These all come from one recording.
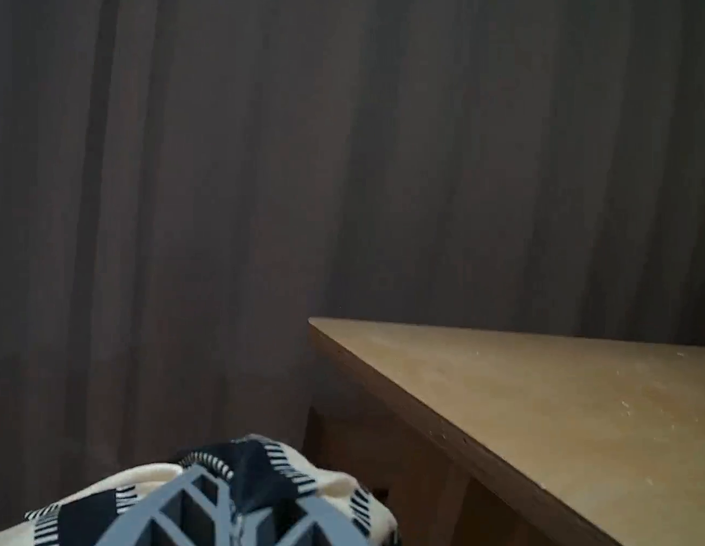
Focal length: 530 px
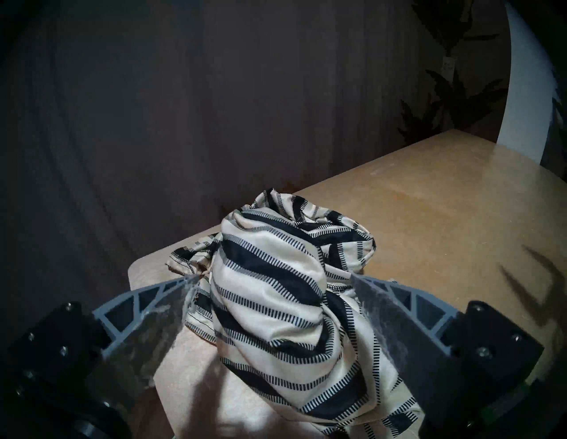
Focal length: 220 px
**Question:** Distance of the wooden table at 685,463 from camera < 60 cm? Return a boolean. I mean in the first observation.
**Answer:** True

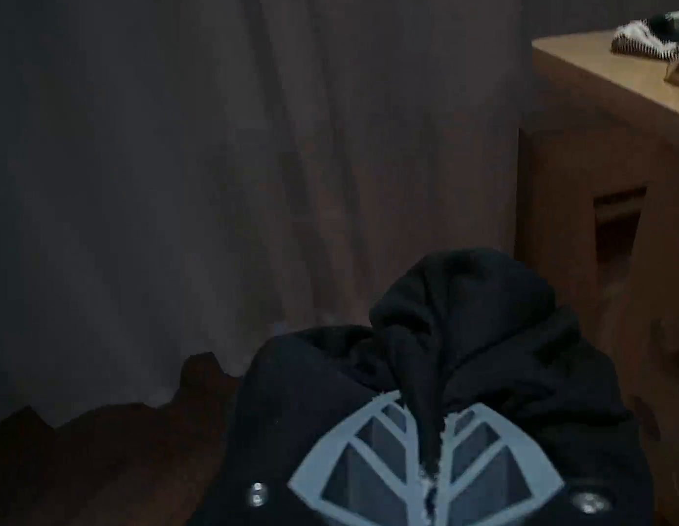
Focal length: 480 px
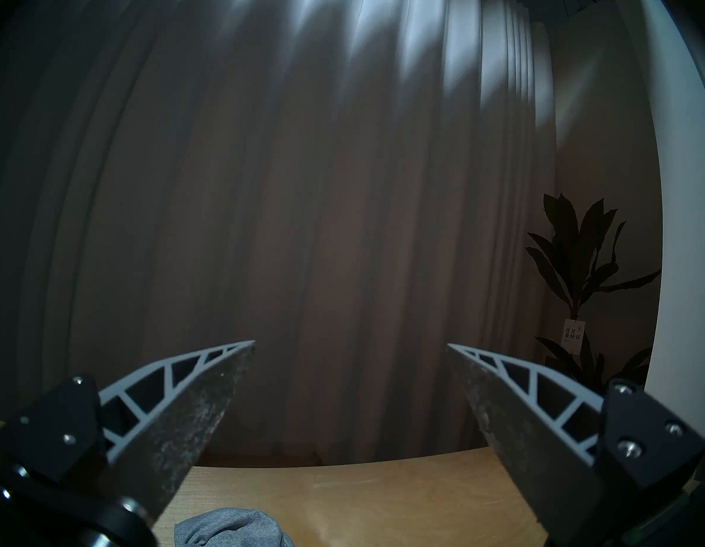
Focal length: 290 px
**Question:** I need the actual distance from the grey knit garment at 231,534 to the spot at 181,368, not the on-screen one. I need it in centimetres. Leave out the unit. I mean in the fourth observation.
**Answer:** 28

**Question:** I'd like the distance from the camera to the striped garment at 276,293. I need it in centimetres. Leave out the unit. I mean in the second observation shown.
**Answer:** 13

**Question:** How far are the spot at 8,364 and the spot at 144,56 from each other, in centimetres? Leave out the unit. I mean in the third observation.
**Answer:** 72

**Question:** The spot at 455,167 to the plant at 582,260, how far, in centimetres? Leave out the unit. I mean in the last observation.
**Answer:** 59

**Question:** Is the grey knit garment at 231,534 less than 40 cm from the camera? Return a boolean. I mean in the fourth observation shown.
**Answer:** True

